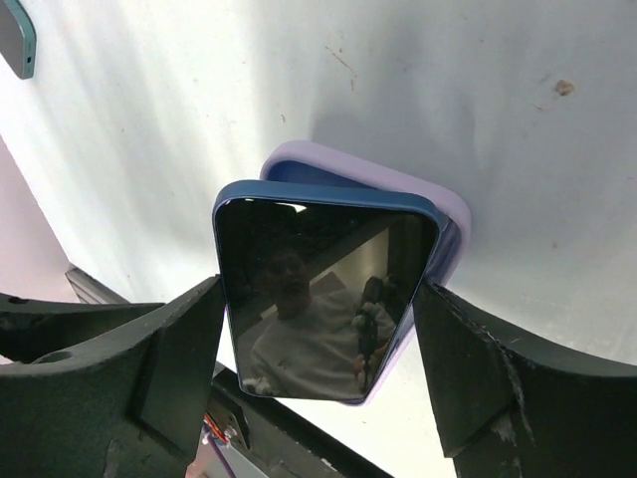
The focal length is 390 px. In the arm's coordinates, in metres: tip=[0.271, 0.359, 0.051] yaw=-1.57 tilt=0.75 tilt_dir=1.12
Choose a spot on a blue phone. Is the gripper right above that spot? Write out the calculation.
Blue phone: at (310, 259)
Where the gripper would land: (313, 281)
Offset right in the image ≈ 0.008 m
Offset up in the image ≈ 0.020 m
Image right, in the arm's axes = (cos(yaw), sin(yaw)) = (cos(-1.57), sin(-1.57)) = (0.001, -1.000)
Image up, in the arm's axes = (-sin(yaw), cos(yaw)) = (1.000, 0.001)
Move = offset right × image right + offset up × image up = 0.008 × (0.001, -1.000) + 0.020 × (1.000, 0.001) = (0.020, -0.008) m
New position = tip + move = (0.271, 0.359) + (0.020, -0.008) = (0.291, 0.351) m
Distance to move = √(0.020² + (-0.008)²) = 0.022 m
Lined up (within 0.02 m)? 0.022 ≥ 0.02, so no
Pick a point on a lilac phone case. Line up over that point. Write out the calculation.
Lilac phone case: at (453, 213)
Where the gripper would land: (313, 281)
Offset right in the image ≈ 0.038 m
Offset up in the image ≈ 0.031 m
Image right, in the arm's axes = (cos(yaw), sin(yaw)) = (cos(-1.57), sin(-1.57)) = (0.001, -1.000)
Image up, in the arm's axes = (-sin(yaw), cos(yaw)) = (1.000, 0.001)
Move = offset right × image right + offset up × image up = 0.038 × (0.001, -1.000) + 0.031 × (1.000, 0.001) = (0.031, -0.038) m
New position = tip + move = (0.271, 0.359) + (0.031, -0.038) = (0.302, 0.321) m
Distance to move = √(0.031² + (-0.038)²) = 0.049 m
Lined up already (within 0.02 m)? 0.049 ≥ 0.02, so no
